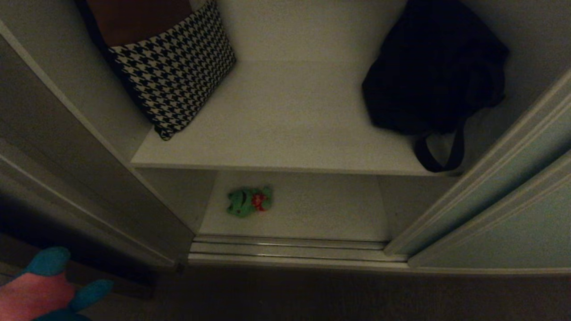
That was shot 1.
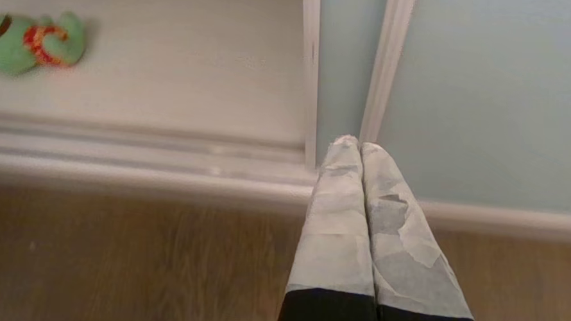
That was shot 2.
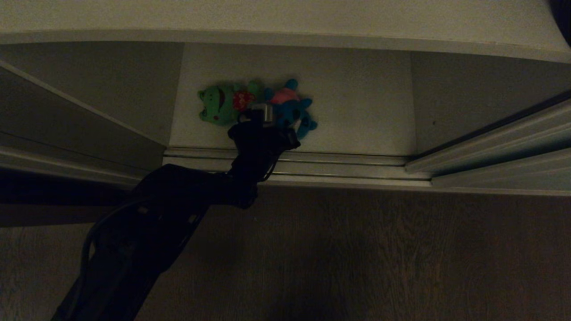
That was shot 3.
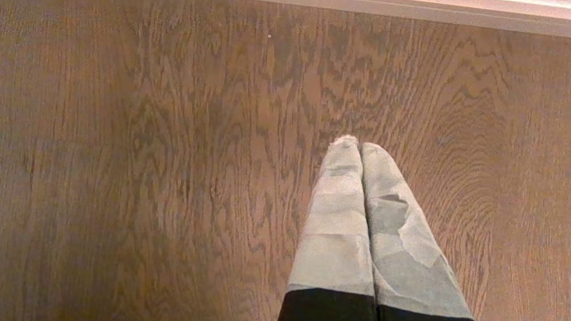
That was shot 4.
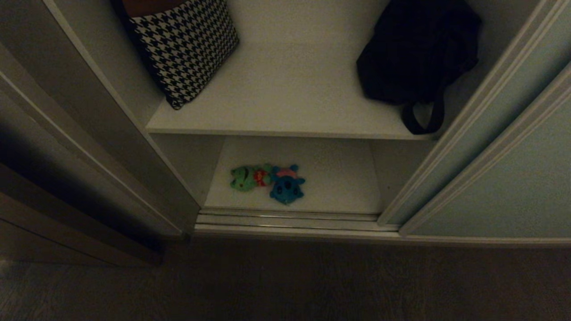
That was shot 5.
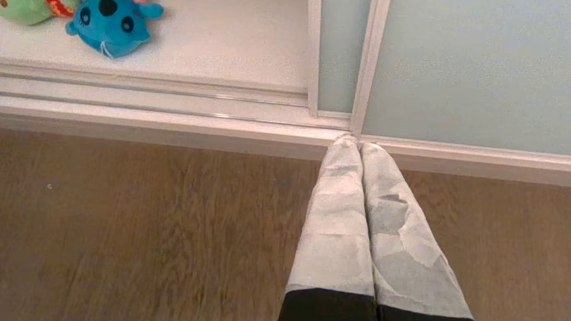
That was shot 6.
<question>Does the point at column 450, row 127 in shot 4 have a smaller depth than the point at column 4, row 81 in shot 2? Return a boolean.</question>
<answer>true</answer>
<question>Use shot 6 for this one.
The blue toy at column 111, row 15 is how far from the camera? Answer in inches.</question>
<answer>approx. 31.2 in</answer>
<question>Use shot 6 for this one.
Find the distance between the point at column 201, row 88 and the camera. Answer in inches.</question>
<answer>approx. 32.1 in</answer>
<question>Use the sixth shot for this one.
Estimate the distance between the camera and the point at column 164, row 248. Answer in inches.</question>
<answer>approx. 29.6 in</answer>
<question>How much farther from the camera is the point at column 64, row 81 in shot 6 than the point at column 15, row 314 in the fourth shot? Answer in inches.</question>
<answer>8.4 in</answer>
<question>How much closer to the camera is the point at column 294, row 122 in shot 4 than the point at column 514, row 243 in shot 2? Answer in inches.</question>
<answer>5.1 in</answer>
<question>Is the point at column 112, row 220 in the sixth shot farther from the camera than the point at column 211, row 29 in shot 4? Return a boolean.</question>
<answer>true</answer>
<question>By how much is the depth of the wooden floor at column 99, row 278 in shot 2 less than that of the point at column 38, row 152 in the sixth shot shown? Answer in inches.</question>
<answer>4.5 in</answer>
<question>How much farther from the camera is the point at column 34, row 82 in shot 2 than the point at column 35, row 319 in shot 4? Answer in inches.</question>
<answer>8.5 in</answer>
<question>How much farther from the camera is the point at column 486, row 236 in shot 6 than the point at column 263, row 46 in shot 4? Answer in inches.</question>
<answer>5.4 in</answer>
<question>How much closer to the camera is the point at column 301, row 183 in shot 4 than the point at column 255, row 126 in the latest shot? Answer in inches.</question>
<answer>7.0 in</answer>
